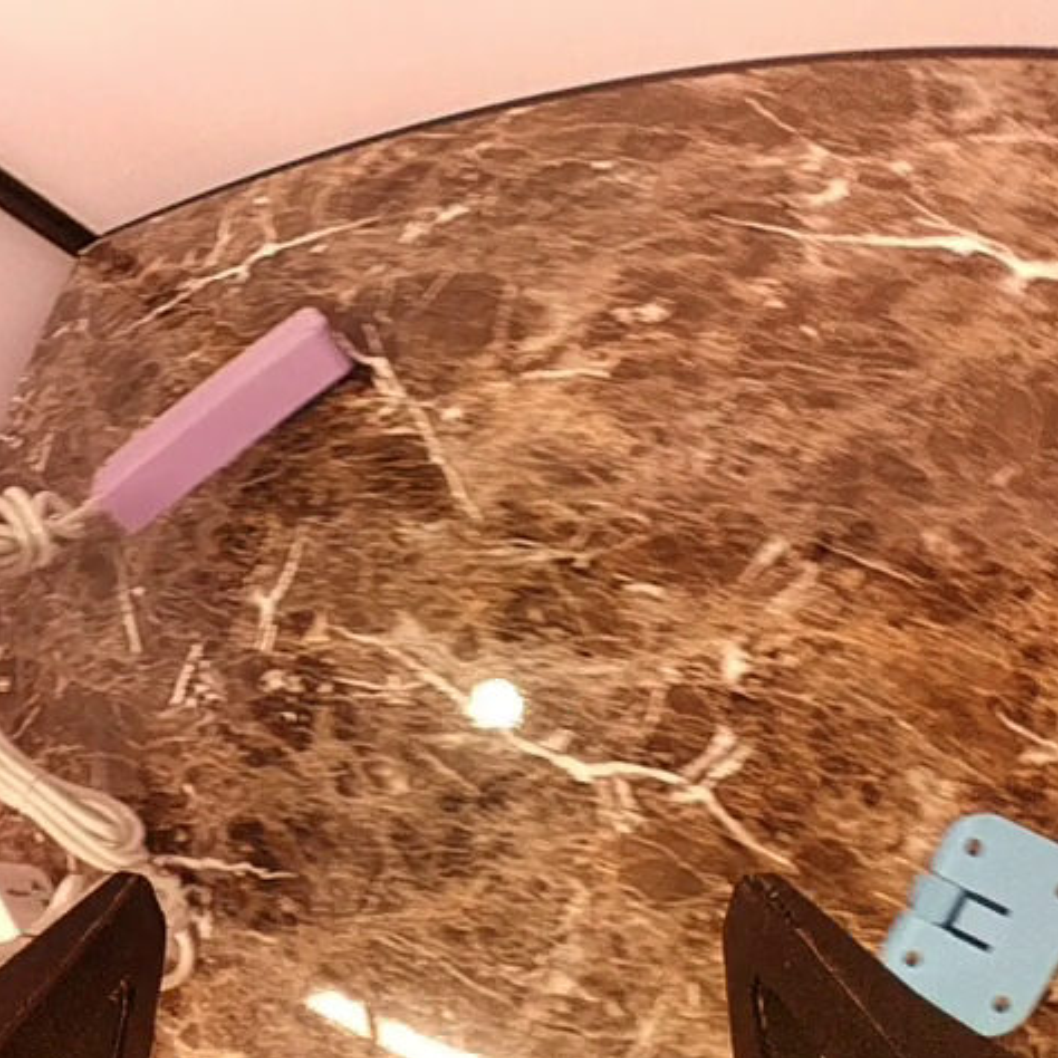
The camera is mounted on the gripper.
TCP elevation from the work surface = 18.8cm.
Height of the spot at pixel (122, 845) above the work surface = 2.7cm.
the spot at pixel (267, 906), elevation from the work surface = 0.0cm.
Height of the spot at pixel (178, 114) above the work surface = 7.3cm.
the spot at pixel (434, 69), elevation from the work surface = 2.5cm.
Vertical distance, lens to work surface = 27.9cm.
